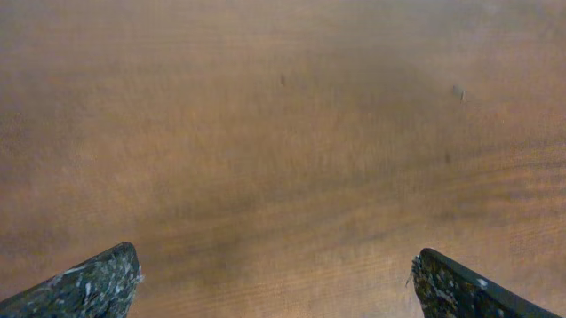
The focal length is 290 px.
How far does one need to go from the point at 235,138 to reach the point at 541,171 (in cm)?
23.2

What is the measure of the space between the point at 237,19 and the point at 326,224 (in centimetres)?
21.2

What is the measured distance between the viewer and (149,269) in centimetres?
15.5

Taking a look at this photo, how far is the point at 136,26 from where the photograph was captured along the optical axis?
0.26 m

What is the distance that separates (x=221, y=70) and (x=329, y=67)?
9.2cm

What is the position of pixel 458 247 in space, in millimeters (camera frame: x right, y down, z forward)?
(110, 55, 179)

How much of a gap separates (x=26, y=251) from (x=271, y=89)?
0.604 ft

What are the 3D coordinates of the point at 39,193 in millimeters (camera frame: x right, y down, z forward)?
(-145, 20, 169)

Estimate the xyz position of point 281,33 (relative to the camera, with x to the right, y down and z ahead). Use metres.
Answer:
(-0.002, -0.119, 0.272)

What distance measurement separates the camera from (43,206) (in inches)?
6.53

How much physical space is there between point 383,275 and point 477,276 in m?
0.10

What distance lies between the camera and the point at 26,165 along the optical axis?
0.583 feet

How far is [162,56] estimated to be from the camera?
0.24m

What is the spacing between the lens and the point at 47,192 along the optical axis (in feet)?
0.56

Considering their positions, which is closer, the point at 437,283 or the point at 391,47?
the point at 437,283

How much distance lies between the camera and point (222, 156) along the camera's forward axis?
0.20 metres

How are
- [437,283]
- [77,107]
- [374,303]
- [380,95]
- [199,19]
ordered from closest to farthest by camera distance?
[437,283] → [374,303] → [77,107] → [380,95] → [199,19]

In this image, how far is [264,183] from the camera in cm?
18.8

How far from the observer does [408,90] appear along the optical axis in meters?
0.25

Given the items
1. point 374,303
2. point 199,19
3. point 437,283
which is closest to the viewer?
point 437,283

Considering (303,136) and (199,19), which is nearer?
(303,136)

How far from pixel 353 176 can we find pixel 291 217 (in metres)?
0.05

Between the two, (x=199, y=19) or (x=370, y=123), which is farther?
(x=199, y=19)
